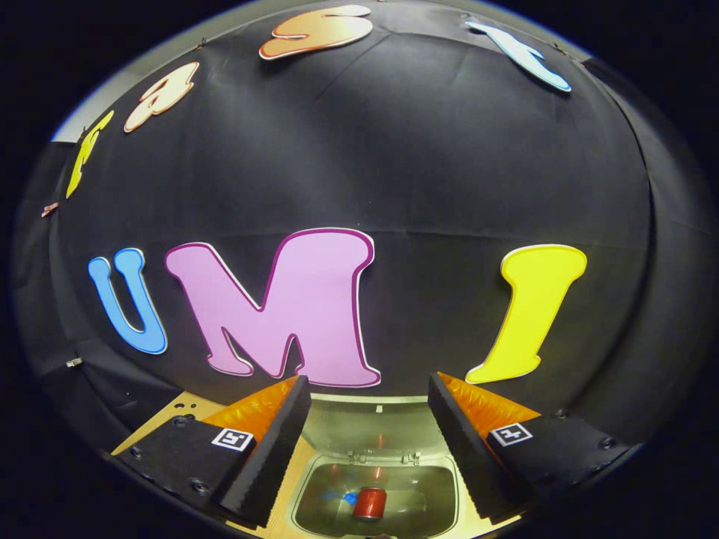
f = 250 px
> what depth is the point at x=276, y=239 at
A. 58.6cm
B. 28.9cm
B.
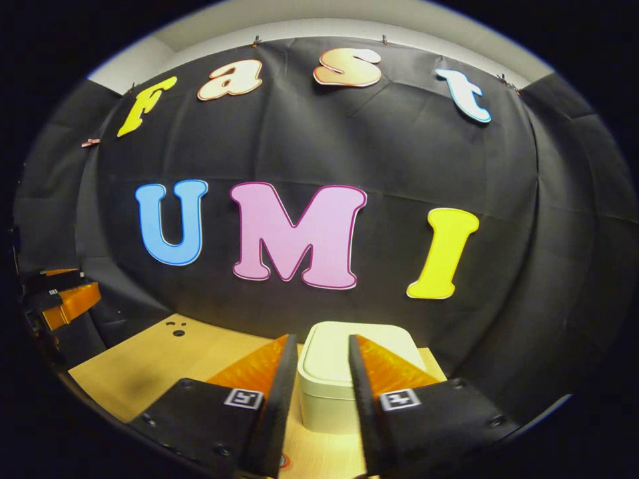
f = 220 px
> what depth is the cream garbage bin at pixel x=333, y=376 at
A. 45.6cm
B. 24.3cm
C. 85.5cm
B.
